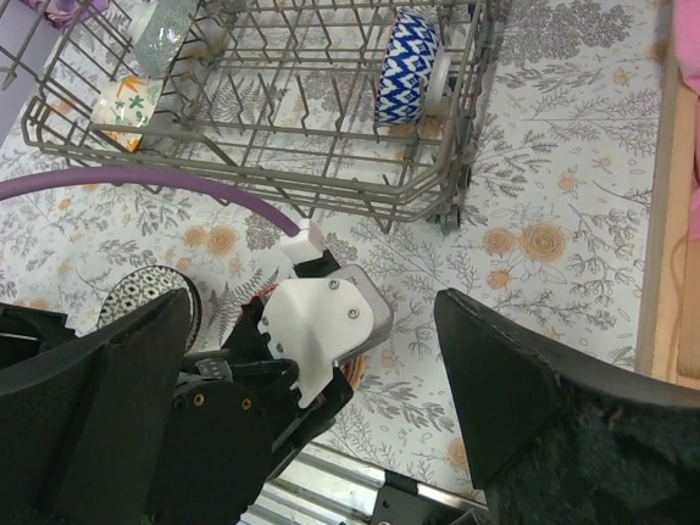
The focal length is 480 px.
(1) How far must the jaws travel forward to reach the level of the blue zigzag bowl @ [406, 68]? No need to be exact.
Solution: 31 cm
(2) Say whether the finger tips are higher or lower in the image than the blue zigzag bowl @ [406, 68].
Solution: Lower
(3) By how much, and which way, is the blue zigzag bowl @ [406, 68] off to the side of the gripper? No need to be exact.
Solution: Right 8 cm
